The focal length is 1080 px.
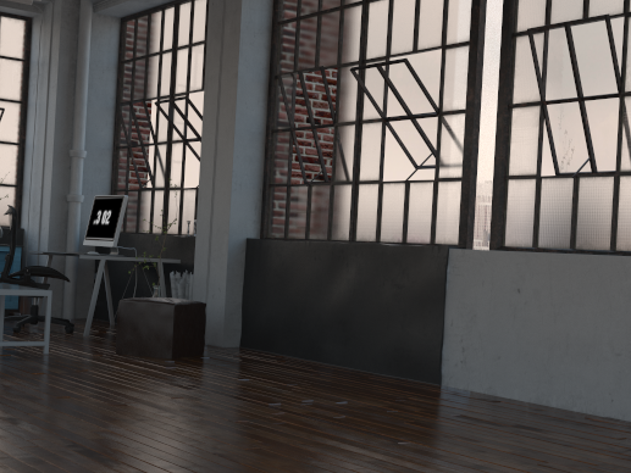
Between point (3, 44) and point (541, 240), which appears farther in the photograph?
point (3, 44)

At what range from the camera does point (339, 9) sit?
8341mm

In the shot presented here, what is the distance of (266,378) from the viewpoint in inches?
270

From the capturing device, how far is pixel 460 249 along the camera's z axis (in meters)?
6.84

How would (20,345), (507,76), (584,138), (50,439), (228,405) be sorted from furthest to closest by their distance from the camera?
1. (20,345)
2. (507,76)
3. (584,138)
4. (228,405)
5. (50,439)

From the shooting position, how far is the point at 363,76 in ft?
25.0

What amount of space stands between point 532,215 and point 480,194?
3444 cm

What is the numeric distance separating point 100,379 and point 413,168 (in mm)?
35382

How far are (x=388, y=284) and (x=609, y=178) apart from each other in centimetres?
192

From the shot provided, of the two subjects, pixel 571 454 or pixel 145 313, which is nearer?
pixel 571 454

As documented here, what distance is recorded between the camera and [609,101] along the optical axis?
609 centimetres

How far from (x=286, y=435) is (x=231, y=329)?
4240 millimetres

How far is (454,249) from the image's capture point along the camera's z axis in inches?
271

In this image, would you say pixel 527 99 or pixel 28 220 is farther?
pixel 28 220

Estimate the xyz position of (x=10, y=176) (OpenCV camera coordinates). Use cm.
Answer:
(-324, -64, 1191)

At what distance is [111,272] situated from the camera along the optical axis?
11175 millimetres

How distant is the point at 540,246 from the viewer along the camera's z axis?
646cm

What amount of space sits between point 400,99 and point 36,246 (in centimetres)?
544

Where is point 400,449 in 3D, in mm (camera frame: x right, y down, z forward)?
(361, 898, 4535)

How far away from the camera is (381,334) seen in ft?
24.4

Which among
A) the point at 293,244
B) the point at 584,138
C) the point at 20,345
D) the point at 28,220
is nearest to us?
the point at 584,138

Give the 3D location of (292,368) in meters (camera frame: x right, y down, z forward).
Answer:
(-0.16, 0.92, 7.51)

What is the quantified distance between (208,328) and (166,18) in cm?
341
